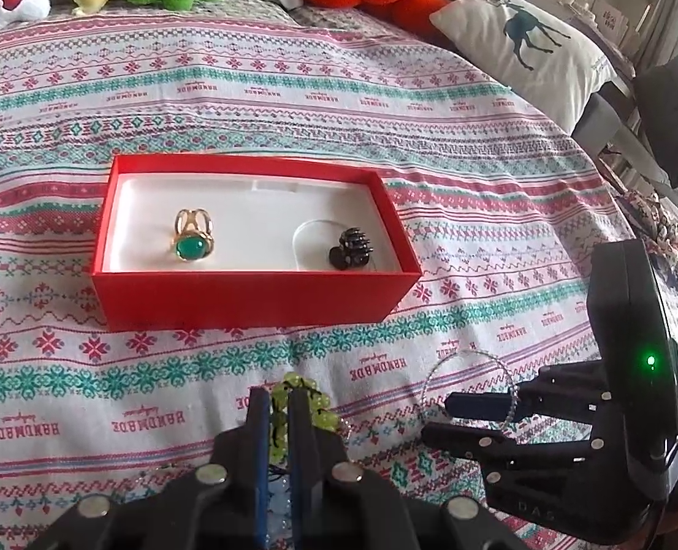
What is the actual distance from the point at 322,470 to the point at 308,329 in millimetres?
157

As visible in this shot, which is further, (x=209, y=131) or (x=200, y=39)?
(x=200, y=39)

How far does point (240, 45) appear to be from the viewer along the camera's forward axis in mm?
378

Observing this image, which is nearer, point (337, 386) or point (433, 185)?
point (337, 386)

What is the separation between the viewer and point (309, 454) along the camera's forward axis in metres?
0.08

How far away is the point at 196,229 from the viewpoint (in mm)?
180

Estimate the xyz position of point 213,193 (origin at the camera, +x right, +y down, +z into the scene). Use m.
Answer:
(-0.076, -0.052, 0.222)

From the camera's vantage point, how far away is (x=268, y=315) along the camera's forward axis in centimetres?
21.2

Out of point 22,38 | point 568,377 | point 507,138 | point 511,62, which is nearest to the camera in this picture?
point 568,377

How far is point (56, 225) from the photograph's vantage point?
0.20 metres

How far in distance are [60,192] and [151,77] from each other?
181 millimetres

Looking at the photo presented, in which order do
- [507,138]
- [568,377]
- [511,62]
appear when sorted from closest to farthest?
[568,377] < [507,138] < [511,62]

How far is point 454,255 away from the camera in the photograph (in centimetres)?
32.3

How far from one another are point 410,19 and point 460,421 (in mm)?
850

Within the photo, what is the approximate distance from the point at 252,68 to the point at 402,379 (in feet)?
1.17

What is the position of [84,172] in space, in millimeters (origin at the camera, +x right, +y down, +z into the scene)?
(-184, -82, 226)

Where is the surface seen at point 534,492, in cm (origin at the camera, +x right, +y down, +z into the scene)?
(9.0, 9.0, 12.9)

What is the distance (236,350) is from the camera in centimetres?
20.6

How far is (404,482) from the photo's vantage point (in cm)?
19.3

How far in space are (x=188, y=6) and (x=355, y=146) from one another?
1.346 feet

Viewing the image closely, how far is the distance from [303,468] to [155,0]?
2.196 feet

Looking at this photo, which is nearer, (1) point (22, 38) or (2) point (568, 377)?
(2) point (568, 377)

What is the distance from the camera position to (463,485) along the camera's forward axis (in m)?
0.20
